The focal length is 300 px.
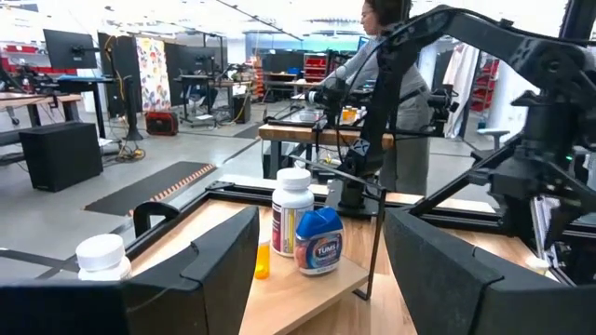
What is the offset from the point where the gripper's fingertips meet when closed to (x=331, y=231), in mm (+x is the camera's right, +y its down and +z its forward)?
(33, 66, 310)

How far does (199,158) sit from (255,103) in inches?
86.16

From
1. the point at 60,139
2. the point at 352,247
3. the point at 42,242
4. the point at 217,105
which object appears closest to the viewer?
the point at 352,247

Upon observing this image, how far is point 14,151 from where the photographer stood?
3.25 meters

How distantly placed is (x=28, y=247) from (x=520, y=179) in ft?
8.67

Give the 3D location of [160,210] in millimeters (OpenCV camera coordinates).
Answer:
(-297, 87, 640)

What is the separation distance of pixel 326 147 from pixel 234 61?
410.0cm

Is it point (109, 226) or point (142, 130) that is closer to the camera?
point (109, 226)

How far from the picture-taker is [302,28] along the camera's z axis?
4.90 metres

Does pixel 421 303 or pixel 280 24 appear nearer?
pixel 421 303

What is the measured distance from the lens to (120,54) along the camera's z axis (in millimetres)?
4117

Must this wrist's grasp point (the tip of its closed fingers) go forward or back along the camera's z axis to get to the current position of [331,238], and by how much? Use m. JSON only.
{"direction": "forward", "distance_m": 0.313}

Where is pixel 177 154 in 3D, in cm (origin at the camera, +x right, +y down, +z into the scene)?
(-162.4, -20.1, 398.2)

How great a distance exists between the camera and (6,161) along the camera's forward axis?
9.839 ft

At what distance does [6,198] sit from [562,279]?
3674 mm

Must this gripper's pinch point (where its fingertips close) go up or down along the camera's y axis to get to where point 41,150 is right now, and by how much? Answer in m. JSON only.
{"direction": "up", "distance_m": 0.196}

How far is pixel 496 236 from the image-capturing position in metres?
0.64

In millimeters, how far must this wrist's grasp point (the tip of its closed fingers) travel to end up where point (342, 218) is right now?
611

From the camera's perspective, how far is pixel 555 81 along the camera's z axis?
1.369 feet

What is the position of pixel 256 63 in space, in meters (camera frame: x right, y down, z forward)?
(-0.751, -1.837, 5.196)

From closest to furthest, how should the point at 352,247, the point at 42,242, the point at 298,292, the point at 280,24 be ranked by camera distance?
the point at 298,292 → the point at 352,247 → the point at 42,242 → the point at 280,24

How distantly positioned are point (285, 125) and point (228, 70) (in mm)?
3881

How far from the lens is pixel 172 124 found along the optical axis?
4.86m

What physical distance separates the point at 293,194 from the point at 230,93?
5382 mm

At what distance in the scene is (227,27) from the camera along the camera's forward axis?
198.18 inches

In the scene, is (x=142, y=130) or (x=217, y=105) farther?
(x=217, y=105)

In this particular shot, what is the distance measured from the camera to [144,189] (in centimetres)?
291.2
